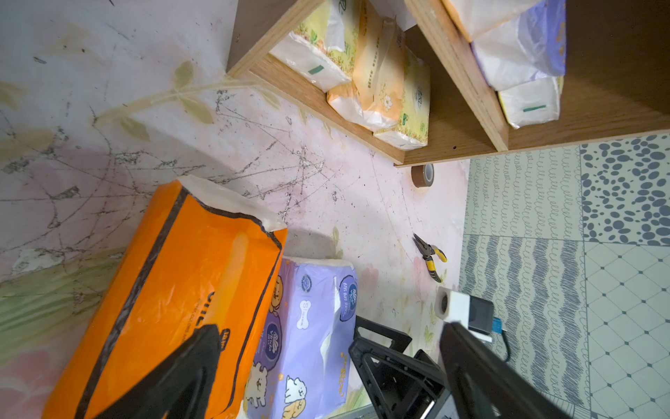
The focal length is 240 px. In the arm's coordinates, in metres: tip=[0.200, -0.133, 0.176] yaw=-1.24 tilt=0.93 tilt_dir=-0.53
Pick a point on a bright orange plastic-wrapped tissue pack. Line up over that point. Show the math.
Bright orange plastic-wrapped tissue pack: pixel (196, 275)
Where the gripper would land: (240, 294)
Offset right in the image: about -0.026 m
Offset up in the image: about 0.015 m
Image right, in the arm's axes = (cos(yaw), sin(yaw)) = (cos(-1.24), sin(-1.24)) = (0.325, -0.946)
Image up, in the arm's axes = (-sin(yaw), cos(yaw)) = (0.946, 0.325)
Move = offset right * image right + offset up * image up = -0.026 * (0.325, -0.946) + 0.015 * (0.946, 0.325) = (0.006, 0.029) m
Target = tip + move = (0.200, -0.133) + (0.006, 0.029) = (0.206, -0.104) m
Length of the move = sqrt(0.006^2 + 0.029^2) = 0.030 m
Lined up to begin with (within 0.02 m)? 0.030 >= 0.02, so no
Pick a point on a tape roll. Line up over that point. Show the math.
Tape roll: pixel (422, 172)
Where the gripper would land: (240, 294)
Offset right in the image: about 0.393 m
Offset up in the image: about 0.142 m
Image right, in the arm's axes = (cos(yaw), sin(yaw)) = (cos(-1.24), sin(-1.24)) = (0.325, -0.946)
Image up, in the arm's axes = (-sin(yaw), cos(yaw)) = (0.946, 0.325)
Move = offset right * image right + offset up * image up = 0.393 * (0.325, -0.946) + 0.142 * (0.946, 0.325) = (0.262, -0.326) m
Target = tip + move = (0.200, -0.133) + (0.262, -0.326) = (0.462, -0.459) m
Length of the move = sqrt(0.262^2 + (-0.326)^2) = 0.418 m
Lined up to begin with (within 0.02 m)? 0.418 >= 0.02, so no
